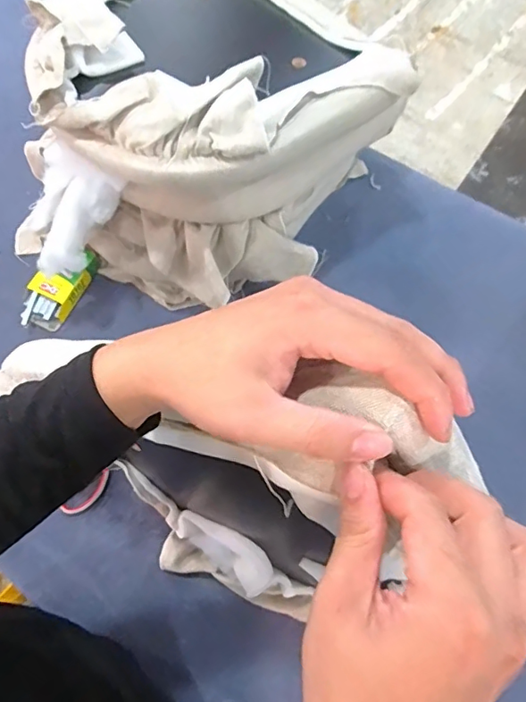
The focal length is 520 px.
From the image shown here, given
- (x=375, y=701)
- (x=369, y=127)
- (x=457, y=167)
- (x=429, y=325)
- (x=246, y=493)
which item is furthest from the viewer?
(x=457, y=167)

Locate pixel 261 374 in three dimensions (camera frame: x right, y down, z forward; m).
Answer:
(-0.002, 0.012, 0.252)

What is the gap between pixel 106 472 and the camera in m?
0.76

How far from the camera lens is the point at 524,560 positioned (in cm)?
24.1

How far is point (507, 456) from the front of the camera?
84.7cm

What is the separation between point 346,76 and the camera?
2.492 feet

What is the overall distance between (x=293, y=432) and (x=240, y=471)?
21.56 inches

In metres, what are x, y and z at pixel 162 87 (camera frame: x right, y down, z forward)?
(-0.128, -0.321, 0.655)

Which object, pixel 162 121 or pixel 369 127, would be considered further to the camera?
pixel 369 127

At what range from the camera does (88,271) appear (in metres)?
0.92

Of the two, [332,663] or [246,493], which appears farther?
[246,493]

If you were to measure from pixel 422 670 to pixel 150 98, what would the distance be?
0.66m

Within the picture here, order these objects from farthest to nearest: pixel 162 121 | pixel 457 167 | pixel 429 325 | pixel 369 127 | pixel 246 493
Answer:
pixel 457 167
pixel 429 325
pixel 369 127
pixel 246 493
pixel 162 121

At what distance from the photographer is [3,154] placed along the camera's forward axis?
1.08m

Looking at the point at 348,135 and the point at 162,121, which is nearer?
the point at 162,121

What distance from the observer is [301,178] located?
81.1 centimetres

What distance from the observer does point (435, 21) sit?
2.47m

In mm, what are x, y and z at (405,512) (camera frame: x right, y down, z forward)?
(62, 72, 238)

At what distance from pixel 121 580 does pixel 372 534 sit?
1.893 ft

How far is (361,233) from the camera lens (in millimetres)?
985

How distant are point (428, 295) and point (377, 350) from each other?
2.443ft

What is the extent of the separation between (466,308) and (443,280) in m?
0.06

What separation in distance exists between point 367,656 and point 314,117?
26.48 inches
